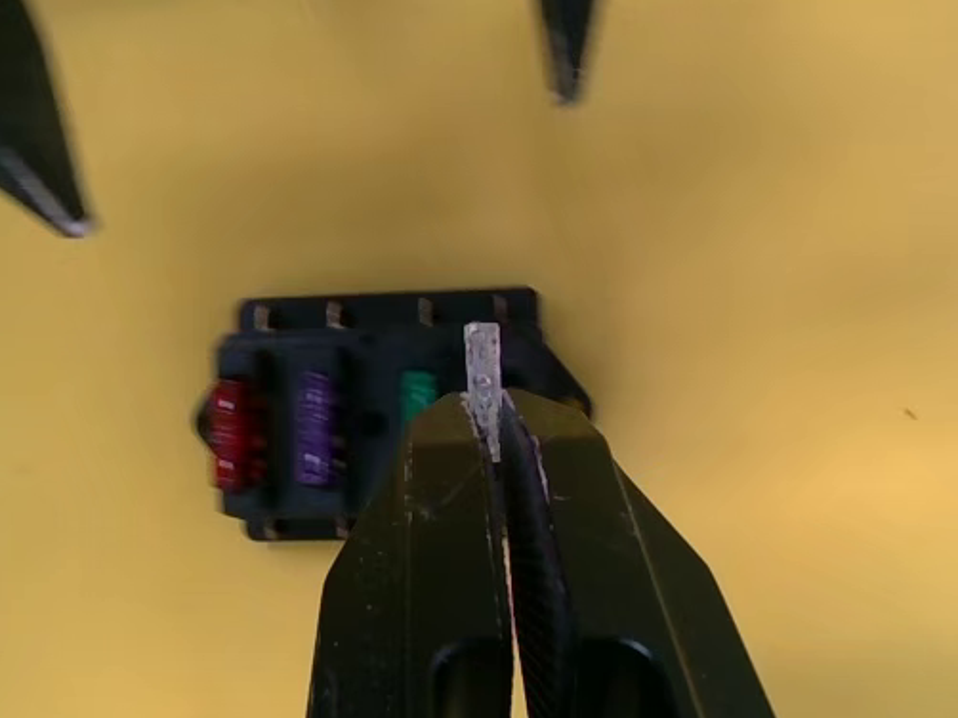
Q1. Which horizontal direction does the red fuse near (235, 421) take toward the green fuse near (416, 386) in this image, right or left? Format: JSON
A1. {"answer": "right"}

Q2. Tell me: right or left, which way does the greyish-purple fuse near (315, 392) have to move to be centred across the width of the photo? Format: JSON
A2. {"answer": "right"}

